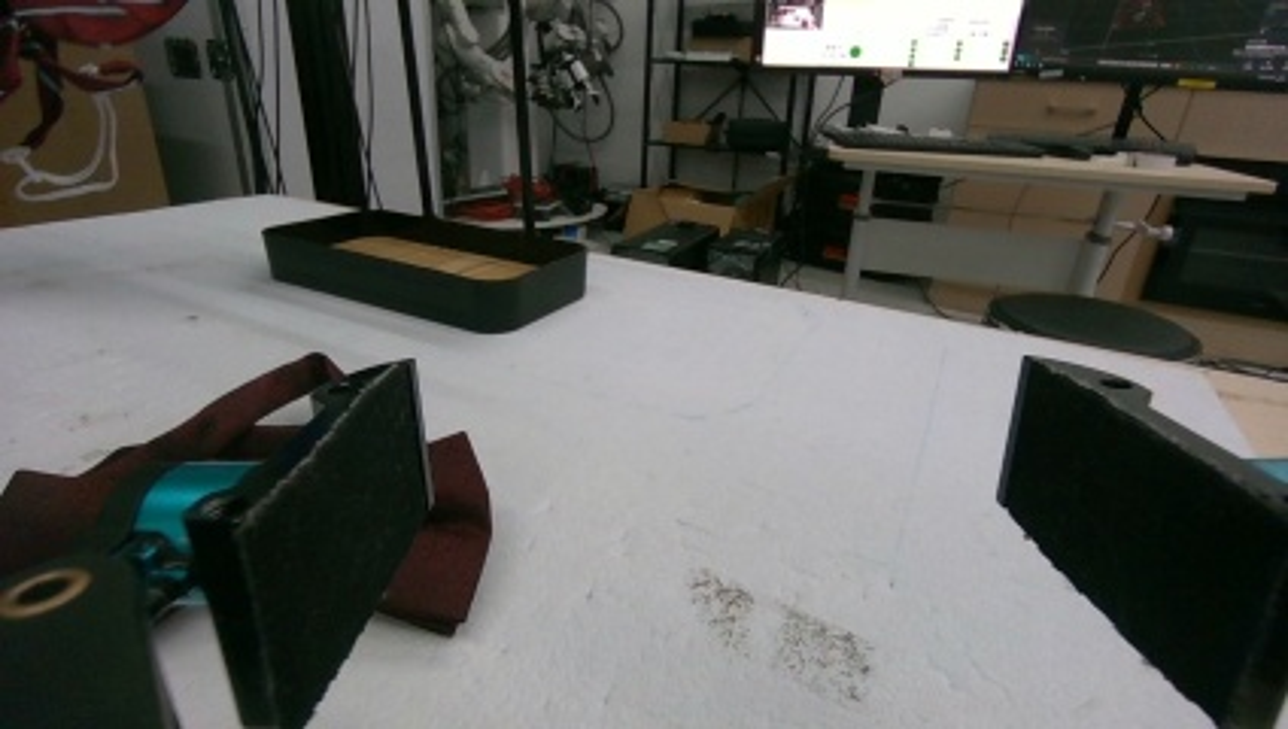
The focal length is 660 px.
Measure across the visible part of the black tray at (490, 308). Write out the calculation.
True size ≈ 20.2 cm
Edges: (266, 245), (581, 295)
Apparent size = √((581 − 266)² + (295 − 245)²) = 319 px
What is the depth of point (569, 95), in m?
2.874
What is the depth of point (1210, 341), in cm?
215.8
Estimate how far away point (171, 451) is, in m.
0.207
